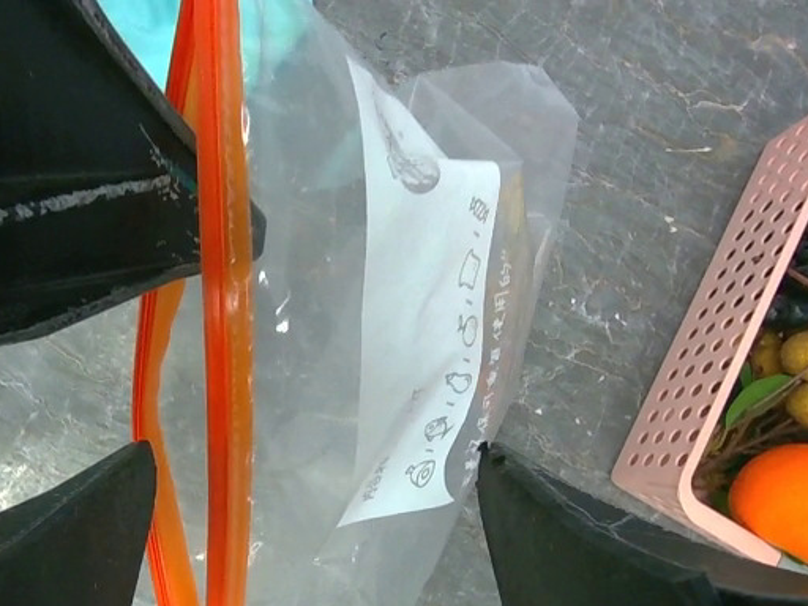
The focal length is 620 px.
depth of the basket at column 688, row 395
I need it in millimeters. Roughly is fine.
347
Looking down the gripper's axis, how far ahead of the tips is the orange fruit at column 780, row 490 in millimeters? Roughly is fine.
65
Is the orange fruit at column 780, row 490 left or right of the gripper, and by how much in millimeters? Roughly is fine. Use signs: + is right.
227
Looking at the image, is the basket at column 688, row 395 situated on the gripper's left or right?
right
